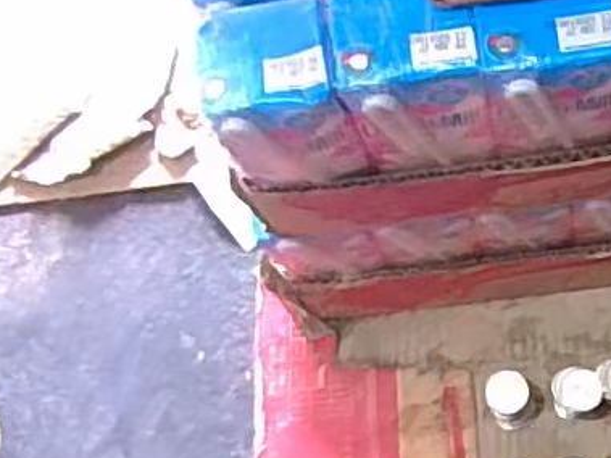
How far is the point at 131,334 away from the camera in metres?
0.590

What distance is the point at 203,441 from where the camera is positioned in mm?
556

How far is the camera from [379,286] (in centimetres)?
50.1

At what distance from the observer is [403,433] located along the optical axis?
520 mm

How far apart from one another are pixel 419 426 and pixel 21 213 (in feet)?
0.937

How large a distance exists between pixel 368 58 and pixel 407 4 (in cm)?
2.4

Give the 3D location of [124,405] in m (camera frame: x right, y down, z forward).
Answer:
(-0.097, 0.102, 0.574)

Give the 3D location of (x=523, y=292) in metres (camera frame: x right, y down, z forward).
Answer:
(0.123, 0.036, 0.509)

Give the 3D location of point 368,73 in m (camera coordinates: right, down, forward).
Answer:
(0.022, -0.052, 0.314)

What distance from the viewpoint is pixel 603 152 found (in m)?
0.351

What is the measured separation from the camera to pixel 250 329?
570 millimetres

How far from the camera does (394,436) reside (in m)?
0.522

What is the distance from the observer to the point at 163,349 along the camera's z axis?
22.87 inches

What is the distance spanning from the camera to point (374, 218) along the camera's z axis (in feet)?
1.389

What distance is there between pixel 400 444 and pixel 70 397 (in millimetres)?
194
